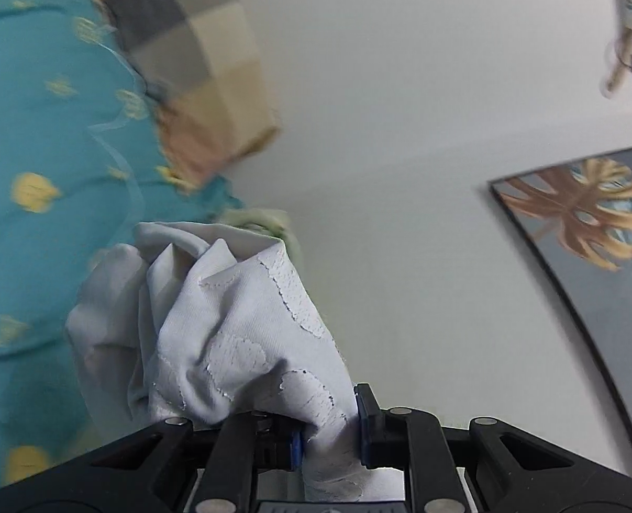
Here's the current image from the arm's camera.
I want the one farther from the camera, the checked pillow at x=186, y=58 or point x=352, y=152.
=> point x=352, y=152
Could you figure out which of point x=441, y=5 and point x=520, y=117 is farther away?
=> point x=520, y=117
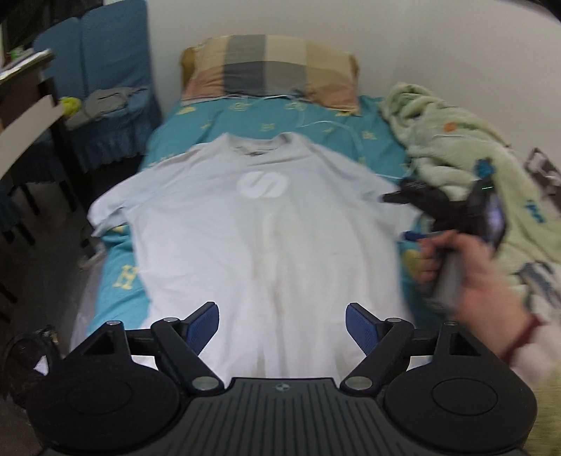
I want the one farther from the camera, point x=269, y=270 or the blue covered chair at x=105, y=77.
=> the blue covered chair at x=105, y=77
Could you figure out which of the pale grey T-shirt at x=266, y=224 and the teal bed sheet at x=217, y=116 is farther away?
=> the teal bed sheet
